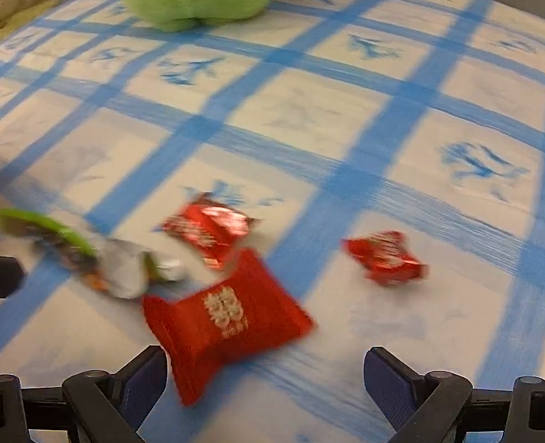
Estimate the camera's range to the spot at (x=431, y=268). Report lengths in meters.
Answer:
0.195 meters.
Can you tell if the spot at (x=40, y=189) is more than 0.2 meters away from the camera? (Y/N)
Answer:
Y.
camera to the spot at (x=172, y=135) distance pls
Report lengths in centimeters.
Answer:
28.4 centimeters.
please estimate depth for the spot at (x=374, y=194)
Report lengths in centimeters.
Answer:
23.0 centimeters.
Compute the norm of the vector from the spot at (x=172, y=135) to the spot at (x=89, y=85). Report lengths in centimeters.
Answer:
14.3 centimeters.
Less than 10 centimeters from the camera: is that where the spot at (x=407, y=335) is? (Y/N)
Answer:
N.
